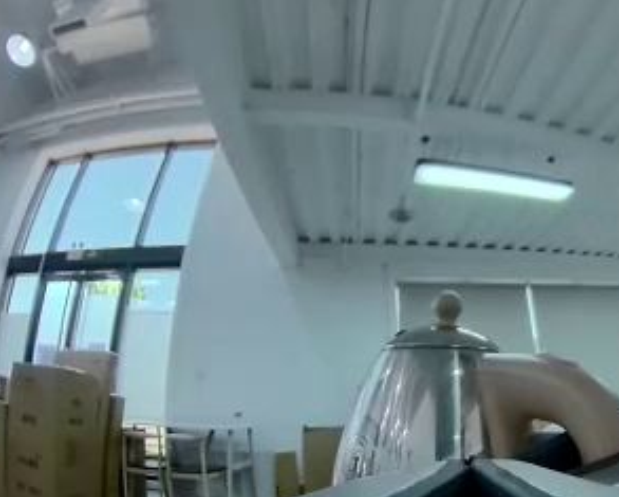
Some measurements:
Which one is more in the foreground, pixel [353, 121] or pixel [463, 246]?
pixel [353, 121]
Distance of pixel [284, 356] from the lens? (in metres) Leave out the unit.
3.27
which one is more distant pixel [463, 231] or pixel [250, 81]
pixel [463, 231]
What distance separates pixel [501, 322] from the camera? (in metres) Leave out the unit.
3.28
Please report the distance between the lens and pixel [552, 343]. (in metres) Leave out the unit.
3.05
